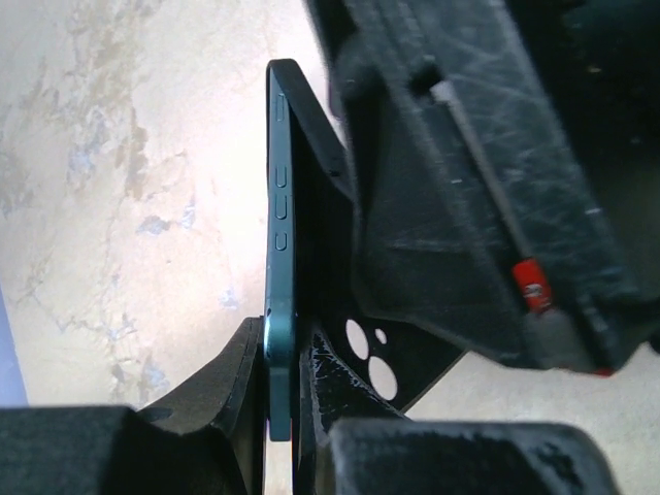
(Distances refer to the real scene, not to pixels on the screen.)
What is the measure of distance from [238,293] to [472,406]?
0.161 m

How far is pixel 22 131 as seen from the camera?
1.463 feet

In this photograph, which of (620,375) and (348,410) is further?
(620,375)

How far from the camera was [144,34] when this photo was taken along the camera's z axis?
1.108 feet

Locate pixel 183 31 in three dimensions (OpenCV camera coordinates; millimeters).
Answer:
(-107, -156, 316)

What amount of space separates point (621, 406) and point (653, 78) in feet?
0.616

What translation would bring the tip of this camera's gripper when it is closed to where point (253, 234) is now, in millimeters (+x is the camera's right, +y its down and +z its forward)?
(-36, -35, 143)

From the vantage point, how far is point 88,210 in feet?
1.276

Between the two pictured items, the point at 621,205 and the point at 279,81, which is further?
the point at 279,81

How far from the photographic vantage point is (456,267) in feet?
0.302

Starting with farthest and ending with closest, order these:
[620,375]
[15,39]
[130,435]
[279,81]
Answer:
[15,39]
[620,375]
[279,81]
[130,435]

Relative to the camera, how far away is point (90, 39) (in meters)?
0.376

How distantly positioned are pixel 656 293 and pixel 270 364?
72mm

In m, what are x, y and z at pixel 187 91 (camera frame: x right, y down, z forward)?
(-0.104, -0.113, 0.316)

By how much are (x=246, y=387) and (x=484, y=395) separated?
16.7 cm

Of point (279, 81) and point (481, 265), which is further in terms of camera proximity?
point (279, 81)

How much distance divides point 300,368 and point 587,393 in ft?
0.526

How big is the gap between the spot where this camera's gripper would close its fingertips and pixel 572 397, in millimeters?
139

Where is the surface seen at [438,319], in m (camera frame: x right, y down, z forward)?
(0.025, 0.017, 0.104)

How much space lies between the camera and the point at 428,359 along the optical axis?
168mm

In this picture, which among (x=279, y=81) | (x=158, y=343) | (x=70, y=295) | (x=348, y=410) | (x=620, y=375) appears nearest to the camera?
(x=348, y=410)

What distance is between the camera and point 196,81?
311mm

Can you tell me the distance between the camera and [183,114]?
0.320m

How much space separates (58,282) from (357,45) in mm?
443

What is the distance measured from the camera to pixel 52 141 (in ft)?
1.364

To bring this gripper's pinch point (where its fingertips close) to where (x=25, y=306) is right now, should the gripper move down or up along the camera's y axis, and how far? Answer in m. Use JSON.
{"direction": "down", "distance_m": 0.038}

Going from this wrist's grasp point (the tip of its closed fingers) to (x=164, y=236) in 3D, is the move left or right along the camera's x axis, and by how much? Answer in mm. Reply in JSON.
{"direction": "left", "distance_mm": 113}
